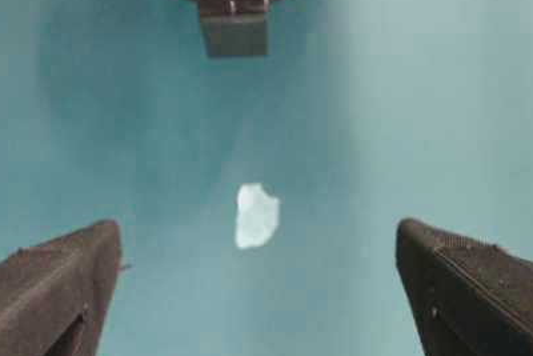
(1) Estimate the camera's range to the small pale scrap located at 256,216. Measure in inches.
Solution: The camera is separated from the small pale scrap located at 256,216 by 9 inches.
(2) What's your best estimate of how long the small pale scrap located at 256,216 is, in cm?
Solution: In the real world, the longest dimension of the small pale scrap located at 256,216 is about 2 centimetres.
